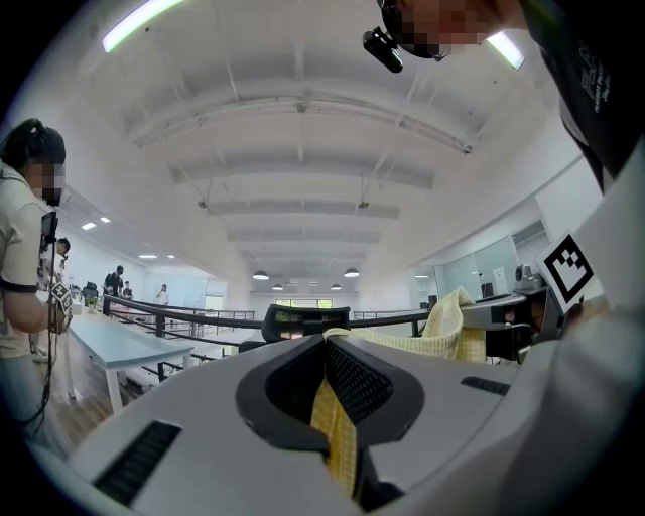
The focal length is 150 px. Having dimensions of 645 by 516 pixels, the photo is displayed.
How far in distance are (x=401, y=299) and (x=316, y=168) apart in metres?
4.72

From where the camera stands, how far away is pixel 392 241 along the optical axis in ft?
15.90

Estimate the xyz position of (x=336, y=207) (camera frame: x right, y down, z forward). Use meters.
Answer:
(0.382, -1.428, 4.041)

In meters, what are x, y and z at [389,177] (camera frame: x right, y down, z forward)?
(1.418, -1.713, 2.833)

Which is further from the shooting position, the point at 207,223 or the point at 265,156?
the point at 207,223

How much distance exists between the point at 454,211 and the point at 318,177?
2904mm

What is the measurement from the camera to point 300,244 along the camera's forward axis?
5.69 metres

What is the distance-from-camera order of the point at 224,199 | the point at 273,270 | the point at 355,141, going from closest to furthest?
the point at 355,141 < the point at 224,199 < the point at 273,270

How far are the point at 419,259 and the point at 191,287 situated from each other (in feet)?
26.42

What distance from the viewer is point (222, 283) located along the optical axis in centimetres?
551.5

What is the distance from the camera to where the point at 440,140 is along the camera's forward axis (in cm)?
168.8

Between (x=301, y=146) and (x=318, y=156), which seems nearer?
(x=301, y=146)

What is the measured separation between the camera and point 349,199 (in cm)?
370.8

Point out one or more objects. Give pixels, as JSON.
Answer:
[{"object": "cloth", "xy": [338, 438]}]

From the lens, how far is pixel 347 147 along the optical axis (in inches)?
92.22

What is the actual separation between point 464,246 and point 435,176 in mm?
1991

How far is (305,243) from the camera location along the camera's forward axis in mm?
5626

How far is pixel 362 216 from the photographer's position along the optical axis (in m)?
4.24
